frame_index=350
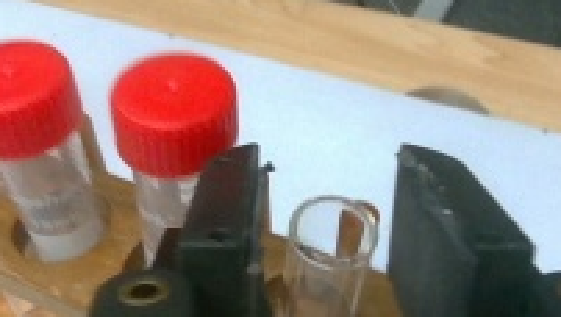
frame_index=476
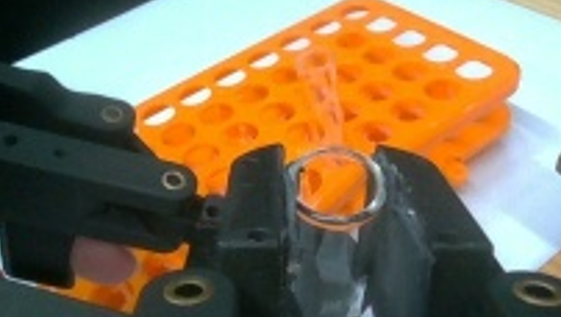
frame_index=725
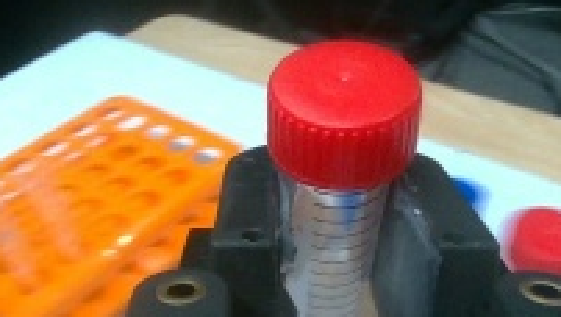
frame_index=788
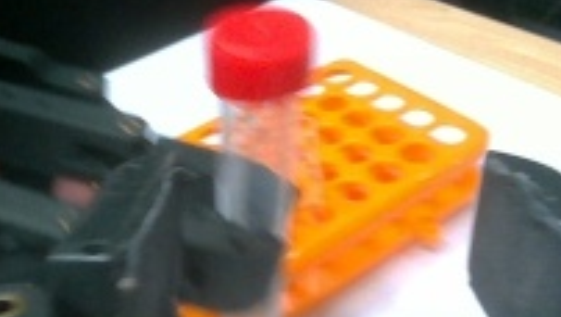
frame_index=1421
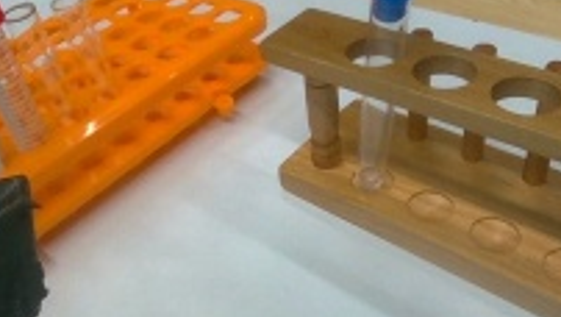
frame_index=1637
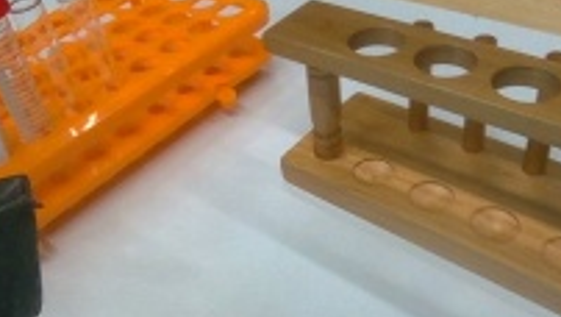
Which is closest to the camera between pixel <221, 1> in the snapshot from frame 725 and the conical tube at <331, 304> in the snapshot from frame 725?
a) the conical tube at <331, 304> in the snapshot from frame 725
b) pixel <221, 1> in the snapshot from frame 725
a
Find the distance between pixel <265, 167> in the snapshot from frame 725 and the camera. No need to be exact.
3 in
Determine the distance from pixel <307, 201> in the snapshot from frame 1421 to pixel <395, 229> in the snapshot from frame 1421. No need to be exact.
2 in
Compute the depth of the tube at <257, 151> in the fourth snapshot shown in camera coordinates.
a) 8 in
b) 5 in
b
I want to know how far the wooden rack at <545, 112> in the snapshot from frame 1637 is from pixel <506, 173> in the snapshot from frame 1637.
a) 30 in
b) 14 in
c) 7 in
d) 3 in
d
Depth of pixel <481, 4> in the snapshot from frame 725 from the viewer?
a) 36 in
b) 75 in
b
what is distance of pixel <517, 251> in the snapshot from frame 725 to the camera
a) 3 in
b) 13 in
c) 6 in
c
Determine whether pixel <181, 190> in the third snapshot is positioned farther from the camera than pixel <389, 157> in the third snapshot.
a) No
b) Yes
b
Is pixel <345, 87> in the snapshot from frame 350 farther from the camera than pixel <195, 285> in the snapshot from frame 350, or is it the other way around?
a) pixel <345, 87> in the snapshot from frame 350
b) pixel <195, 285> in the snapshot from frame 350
a
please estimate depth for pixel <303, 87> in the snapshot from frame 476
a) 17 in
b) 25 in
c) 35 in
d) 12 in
d
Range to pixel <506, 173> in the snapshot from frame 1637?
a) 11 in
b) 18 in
a
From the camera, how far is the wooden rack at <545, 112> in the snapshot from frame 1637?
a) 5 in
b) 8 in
b
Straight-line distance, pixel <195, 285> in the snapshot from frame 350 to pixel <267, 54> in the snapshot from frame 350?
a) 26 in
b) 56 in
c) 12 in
c
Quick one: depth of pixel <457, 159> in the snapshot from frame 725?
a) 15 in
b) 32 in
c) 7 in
a
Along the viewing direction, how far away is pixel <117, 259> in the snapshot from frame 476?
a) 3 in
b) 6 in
b
